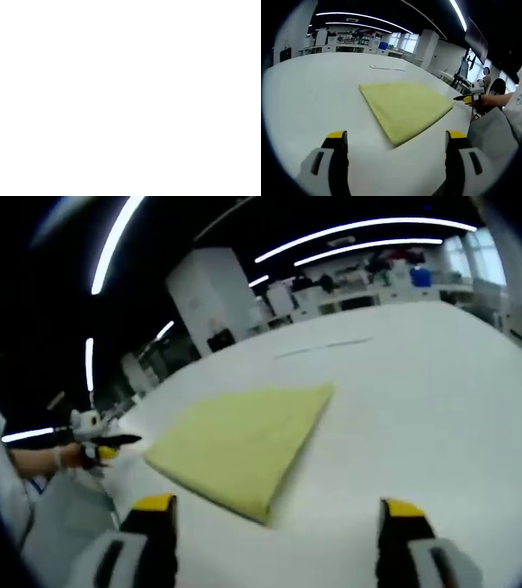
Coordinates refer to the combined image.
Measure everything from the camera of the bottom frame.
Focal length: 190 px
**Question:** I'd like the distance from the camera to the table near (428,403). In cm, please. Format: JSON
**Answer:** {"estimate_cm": 16.0}

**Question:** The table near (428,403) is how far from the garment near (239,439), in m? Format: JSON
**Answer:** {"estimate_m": 0.260}

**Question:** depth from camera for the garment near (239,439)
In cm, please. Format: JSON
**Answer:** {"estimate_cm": 26.6}

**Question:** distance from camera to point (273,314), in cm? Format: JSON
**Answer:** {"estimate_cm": 269.2}

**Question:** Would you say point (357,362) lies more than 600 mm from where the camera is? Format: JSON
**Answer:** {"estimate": false}

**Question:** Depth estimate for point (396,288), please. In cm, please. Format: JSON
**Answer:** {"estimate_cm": 156.0}

